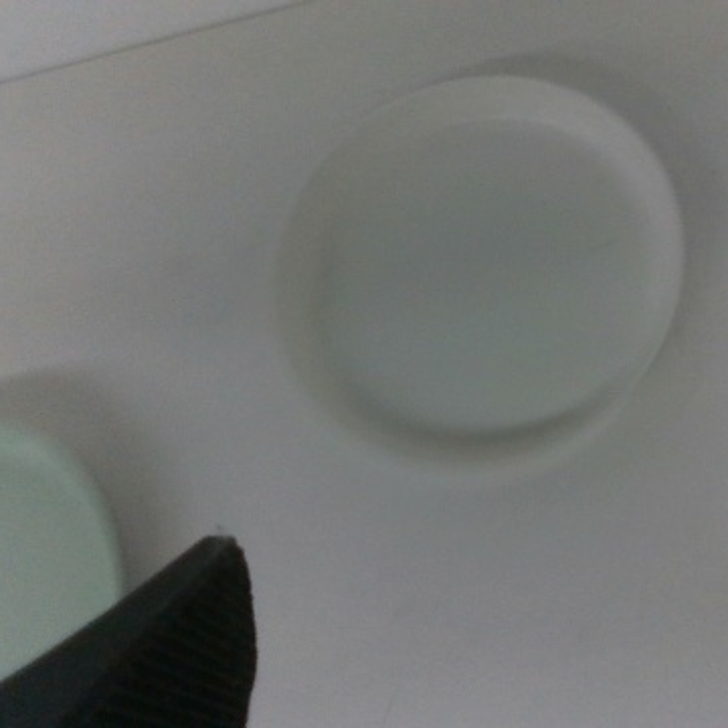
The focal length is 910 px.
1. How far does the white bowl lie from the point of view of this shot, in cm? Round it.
roughly 42 centimeters
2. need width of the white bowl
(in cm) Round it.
roughly 18 centimeters
